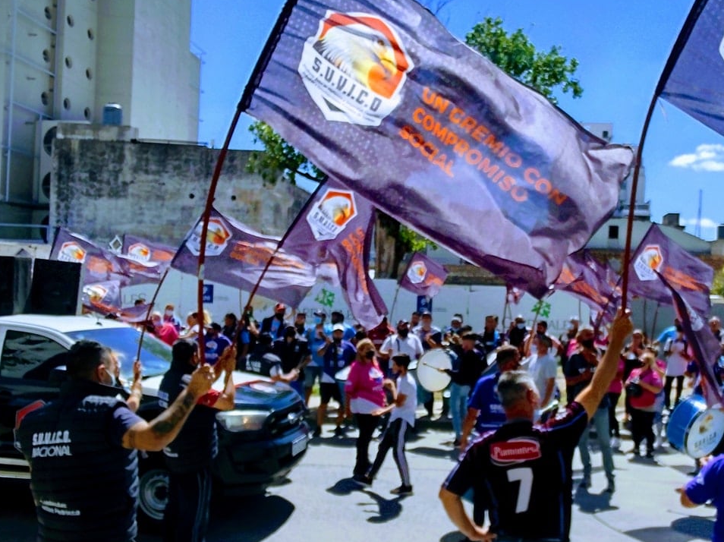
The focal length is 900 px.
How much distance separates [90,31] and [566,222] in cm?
5451

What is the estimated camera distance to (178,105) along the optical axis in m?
61.4

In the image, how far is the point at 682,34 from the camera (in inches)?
164

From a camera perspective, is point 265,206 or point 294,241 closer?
point 294,241

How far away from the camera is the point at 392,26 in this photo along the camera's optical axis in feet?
16.3

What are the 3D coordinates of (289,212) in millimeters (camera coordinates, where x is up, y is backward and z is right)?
(2620, -42029, -3190)

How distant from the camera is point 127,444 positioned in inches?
170

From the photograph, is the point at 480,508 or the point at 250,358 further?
the point at 250,358

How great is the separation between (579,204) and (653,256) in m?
8.75

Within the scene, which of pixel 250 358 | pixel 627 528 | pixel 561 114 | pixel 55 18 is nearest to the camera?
pixel 561 114

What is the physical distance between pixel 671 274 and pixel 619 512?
3.77 metres

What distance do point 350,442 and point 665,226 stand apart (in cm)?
5486

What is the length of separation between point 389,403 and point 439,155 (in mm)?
6051

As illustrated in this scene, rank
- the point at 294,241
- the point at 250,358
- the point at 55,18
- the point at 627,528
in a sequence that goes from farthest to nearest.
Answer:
1. the point at 55,18
2. the point at 250,358
3. the point at 294,241
4. the point at 627,528

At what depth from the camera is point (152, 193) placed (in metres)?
41.9

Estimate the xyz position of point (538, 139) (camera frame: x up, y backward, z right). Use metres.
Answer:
(0.70, -4.74, 0.94)

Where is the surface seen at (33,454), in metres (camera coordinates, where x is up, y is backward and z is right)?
(-0.87, -4.46, -1.54)

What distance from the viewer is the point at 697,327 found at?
695cm

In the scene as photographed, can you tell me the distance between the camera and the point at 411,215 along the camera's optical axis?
4.69 metres

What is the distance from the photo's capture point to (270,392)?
9050 millimetres

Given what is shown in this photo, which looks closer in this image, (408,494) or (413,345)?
(408,494)

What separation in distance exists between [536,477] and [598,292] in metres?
10.2

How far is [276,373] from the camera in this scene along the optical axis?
42.2 feet
